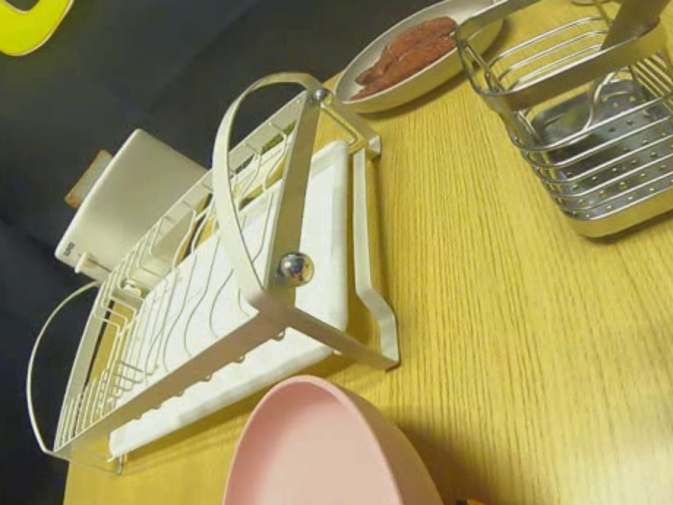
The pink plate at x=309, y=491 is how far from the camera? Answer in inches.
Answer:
Looks like 7.8 inches.
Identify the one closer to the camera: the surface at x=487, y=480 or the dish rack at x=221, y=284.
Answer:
The nearer one is the surface at x=487, y=480.
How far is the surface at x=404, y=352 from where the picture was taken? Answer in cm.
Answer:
Close to 23.2 centimeters.
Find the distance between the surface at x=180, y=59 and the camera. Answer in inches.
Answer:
Around 26.6 inches.
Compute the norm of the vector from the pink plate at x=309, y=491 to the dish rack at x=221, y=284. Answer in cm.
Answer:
I'd say 27.3 centimeters.
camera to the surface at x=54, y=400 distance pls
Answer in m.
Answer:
About 0.889 meters from the camera.
